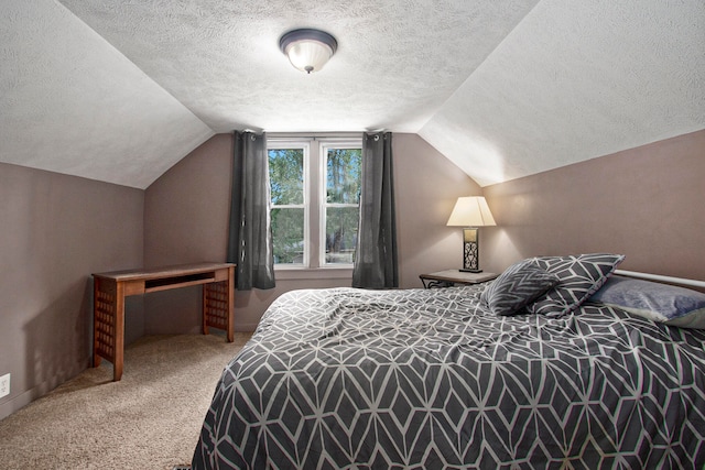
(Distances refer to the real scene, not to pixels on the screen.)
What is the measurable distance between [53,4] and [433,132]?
295cm

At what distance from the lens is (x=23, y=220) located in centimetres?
212

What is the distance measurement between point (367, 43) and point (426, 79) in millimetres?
647

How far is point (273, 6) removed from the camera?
5.29 feet

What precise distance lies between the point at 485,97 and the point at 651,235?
1.38 meters

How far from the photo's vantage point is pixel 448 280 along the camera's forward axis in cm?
307

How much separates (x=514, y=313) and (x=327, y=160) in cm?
266

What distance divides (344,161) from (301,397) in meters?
3.02

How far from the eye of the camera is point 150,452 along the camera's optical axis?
1674mm

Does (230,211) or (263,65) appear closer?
(263,65)

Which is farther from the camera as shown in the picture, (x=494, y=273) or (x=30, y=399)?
(x=494, y=273)

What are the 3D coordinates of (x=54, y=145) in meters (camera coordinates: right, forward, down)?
(-2.00, 2.18, -0.60)

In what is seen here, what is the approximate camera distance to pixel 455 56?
2074 mm

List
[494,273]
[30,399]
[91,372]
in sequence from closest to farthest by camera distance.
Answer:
[30,399] < [91,372] < [494,273]

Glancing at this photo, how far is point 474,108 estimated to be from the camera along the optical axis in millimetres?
2641

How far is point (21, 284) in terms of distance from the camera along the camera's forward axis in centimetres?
211

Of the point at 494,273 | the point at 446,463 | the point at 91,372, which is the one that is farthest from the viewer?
the point at 494,273

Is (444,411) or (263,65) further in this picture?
(263,65)

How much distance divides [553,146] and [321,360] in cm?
230

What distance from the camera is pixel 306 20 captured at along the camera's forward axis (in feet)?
5.68

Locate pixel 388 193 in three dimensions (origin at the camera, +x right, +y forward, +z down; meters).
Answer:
(0.40, 3.60, -0.46)

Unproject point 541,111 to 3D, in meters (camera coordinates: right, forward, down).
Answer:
(1.28, 2.21, -0.84)

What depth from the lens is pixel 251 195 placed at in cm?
351
